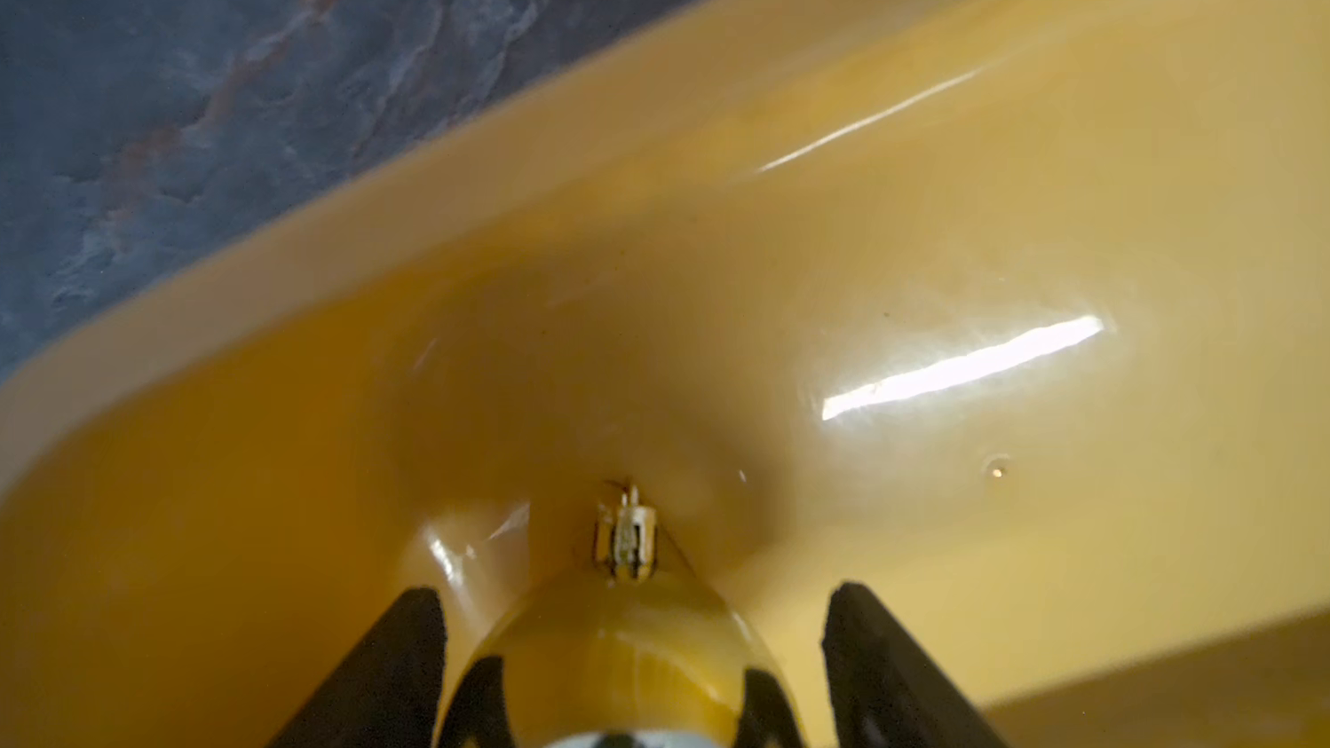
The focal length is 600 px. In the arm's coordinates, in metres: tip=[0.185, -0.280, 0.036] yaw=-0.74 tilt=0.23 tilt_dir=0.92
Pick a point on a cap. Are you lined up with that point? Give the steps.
Cap: at (626, 533)
Spot straight below the gripper: (622, 553)
Error right in the picture ~ 0.001 m
Error up in the picture ~ 0.002 m
Picture right, in the arm's axes = (cos(yaw), sin(yaw)) = (cos(-0.74), sin(-0.74)) = (0.738, -0.674)
Picture up, in the arm's axes = (-sin(yaw), cos(yaw)) = (0.674, 0.738)
Move = error right * picture right + error up * picture up = 0.001 * (0.738, -0.674) + 0.002 * (0.674, 0.738) = (0.002, 0.001) m
New position = tip + move = (0.185, -0.280) + (0.002, 0.001) = (0.187, -0.279) m
Distance to move = sqrt(0.002**2 + 0.001**2) = 0.002 m
Lined up (within 0.02 m)? 0.002 < 0.02, so yes
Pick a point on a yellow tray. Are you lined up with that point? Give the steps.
Yellow tray: at (960, 173)
Spot straight below the gripper: (622, 553)
Error right in the picture ~ 0.055 m
Error up in the picture ~ 0.064 m
Picture right, in the arm's axes = (cos(yaw), sin(yaw)) = (cos(-0.74), sin(-0.74)) = (0.738, -0.674)
Picture up, in the arm's axes = (-sin(yaw), cos(yaw)) = (0.674, 0.738)
Move = error right * picture right + error up * picture up = 0.055 * (0.738, -0.674) + 0.064 * (0.674, 0.738) = (0.084, 0.010) m
New position = tip + move = (0.185, -0.280) + (0.084, 0.010) = (0.269, -0.270) m
Distance to move = sqrt(0.084**2 + 0.010**2) = 0.085 m
Lined up (within 0.02 m)? 0.085 >= 0.02, so no
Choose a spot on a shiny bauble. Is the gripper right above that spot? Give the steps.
Shiny bauble: at (618, 673)
Spot straight below the gripper: (622, 553)
Error right in the picture ~ 0.001 m
Error up in the picture ~ 0.011 m (measured parallel to the ground, though from here the point appears below the landing spot)
Picture right, in the arm's axes = (cos(yaw), sin(yaw)) = (cos(-0.74), sin(-0.74)) = (0.738, -0.674)
Picture up, in the arm's axes = (-sin(yaw), cos(yaw)) = (0.674, 0.738)
Move = error right * picture right + error up * picture up = 0.001 * (0.738, -0.674) + 0.011 * (0.674, 0.738) = (0.008, 0.007) m
New position = tip + move = (0.185, -0.280) + (0.008, 0.007) = (0.193, -0.273) m
Distance to move = sqrt(0.008**2 + 0.007**2) = 0.011 m
Lined up (within 0.02 m)? 0.011 < 0.02, so yes
